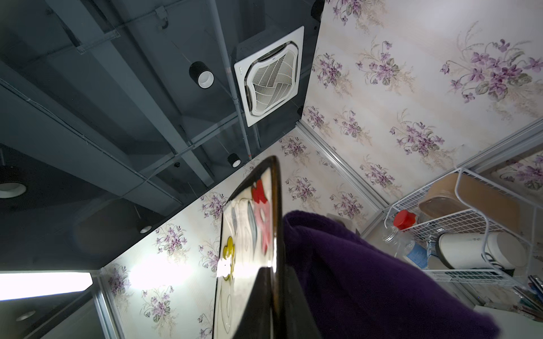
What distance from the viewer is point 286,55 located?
2.29 metres

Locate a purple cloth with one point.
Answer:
[367, 278]

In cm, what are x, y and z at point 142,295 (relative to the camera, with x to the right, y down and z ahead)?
(-48.6, 43.7, 70.3)

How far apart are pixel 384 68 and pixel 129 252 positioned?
3.567 ft

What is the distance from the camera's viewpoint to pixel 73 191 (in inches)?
86.92

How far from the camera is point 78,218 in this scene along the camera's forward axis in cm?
243.8

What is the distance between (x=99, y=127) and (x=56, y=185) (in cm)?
72.4

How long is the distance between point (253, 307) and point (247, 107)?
246.2cm

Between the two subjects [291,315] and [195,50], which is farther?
[195,50]

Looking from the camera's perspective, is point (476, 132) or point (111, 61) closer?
point (476, 132)

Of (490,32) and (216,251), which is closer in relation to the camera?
(490,32)

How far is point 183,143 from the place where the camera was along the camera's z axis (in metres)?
2.53

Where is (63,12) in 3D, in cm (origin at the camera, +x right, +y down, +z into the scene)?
(-131.8, -91.3, 119.1)

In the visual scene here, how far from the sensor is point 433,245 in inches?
19.86

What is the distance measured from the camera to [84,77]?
5.895 feet

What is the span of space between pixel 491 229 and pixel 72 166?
279.7 cm

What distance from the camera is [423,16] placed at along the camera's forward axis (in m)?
0.41

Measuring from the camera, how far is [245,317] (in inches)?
2.53
